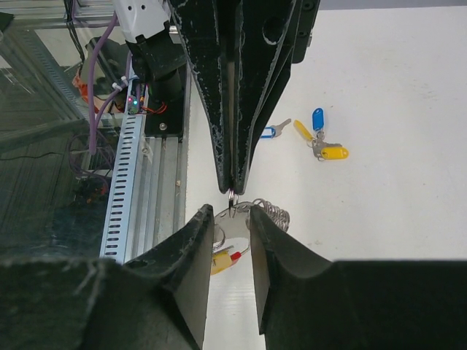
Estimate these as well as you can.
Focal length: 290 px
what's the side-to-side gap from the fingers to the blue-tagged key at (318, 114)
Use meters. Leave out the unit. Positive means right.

0.153

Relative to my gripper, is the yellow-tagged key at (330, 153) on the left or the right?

right

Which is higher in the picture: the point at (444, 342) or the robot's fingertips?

the robot's fingertips

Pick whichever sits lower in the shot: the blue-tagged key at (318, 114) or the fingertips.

the fingertips

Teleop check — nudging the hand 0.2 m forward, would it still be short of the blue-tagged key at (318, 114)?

yes

